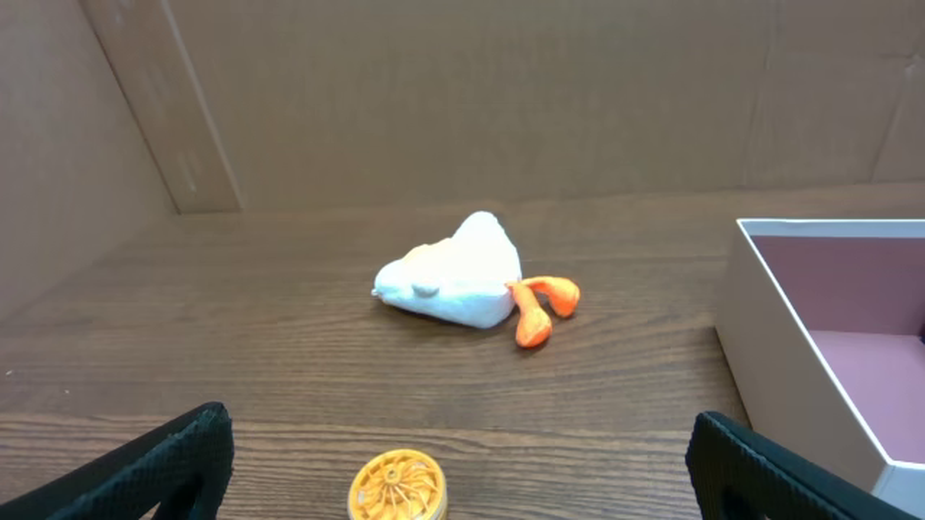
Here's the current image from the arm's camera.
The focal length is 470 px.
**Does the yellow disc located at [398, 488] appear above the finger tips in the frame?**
No

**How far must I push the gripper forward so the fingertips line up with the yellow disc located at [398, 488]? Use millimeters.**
95 mm

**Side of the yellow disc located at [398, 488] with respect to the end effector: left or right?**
Left

